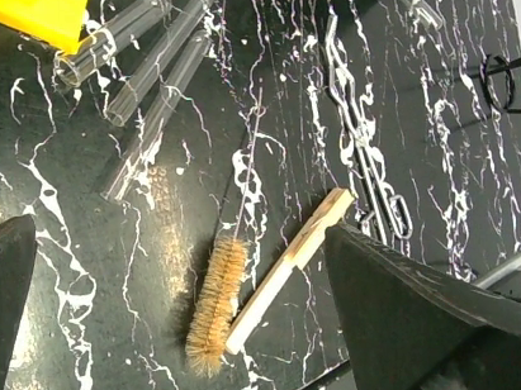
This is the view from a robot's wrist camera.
Operator: which way must the tube near x=126, y=103 travel sideways to end up centred in the photo?
Robot: Right.
Operator: Picture-wise, is the tube near x=126, y=103 up or down from the brush near x=209, y=324?
Robot: Up.
Operator: To end up at the brush near x=209, y=324, should the tube near x=126, y=103 be nudged left or right?
Robot: Right.
